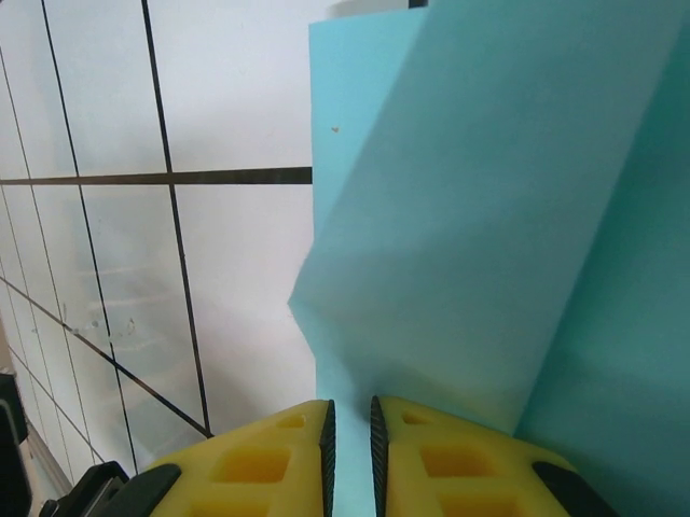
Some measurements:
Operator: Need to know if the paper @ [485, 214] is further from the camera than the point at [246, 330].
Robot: no
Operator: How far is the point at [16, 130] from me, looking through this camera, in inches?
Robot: 10.9 in
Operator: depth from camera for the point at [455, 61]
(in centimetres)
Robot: 6.9 cm
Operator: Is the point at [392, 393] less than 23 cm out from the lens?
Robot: yes
